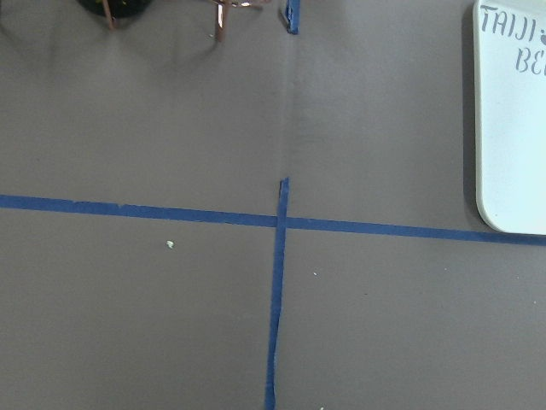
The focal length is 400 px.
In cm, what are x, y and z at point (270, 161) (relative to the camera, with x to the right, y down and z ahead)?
(-0.2, -4.1, 35.0)

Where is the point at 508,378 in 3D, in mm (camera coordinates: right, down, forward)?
(234, 171, 394)

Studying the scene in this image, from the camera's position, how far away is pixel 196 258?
32.5 cm

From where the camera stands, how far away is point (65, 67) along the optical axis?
0.312m

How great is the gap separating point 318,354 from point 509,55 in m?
0.379

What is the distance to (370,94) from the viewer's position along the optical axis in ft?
1.261

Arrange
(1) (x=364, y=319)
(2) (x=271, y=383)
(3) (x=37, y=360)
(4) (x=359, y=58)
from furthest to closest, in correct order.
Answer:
(4) (x=359, y=58)
(1) (x=364, y=319)
(2) (x=271, y=383)
(3) (x=37, y=360)

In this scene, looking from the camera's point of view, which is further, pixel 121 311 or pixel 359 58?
pixel 359 58

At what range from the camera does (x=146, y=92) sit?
1.075 ft

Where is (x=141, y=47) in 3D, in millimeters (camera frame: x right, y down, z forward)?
(-110, -133, 330)

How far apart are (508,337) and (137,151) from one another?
1.304 ft

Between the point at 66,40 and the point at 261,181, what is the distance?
0.192m

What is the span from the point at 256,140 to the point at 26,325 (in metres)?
0.227

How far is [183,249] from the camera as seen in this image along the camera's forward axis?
323 millimetres

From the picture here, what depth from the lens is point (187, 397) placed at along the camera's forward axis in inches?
12.27

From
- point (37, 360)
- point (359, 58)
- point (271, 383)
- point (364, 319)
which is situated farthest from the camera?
point (359, 58)

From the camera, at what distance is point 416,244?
381 mm

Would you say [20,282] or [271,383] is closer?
[20,282]

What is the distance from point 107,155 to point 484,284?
372 mm

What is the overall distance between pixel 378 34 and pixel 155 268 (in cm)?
30.6

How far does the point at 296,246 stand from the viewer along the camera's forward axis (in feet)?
1.144

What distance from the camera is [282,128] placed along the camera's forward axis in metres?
0.356

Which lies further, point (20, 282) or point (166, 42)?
point (166, 42)
